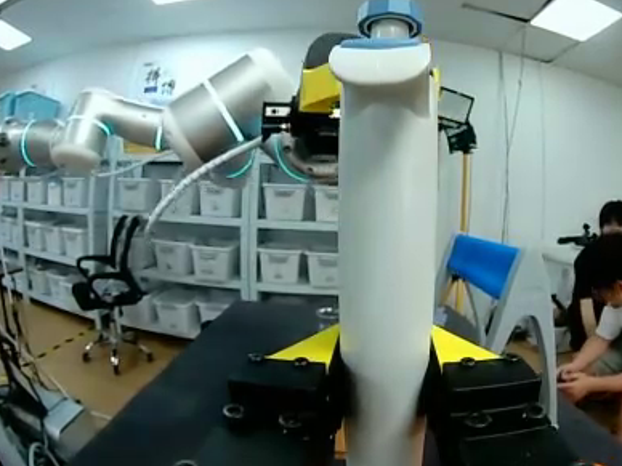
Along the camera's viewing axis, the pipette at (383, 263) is 0.08 metres out.
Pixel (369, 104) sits 0.07 metres from the camera.
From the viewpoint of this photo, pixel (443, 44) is 2.51 metres away.
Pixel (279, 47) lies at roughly 2.63 metres from the camera.
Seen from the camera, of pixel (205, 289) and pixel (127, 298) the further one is pixel (205, 289).
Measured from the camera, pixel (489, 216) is 2.55 metres away.
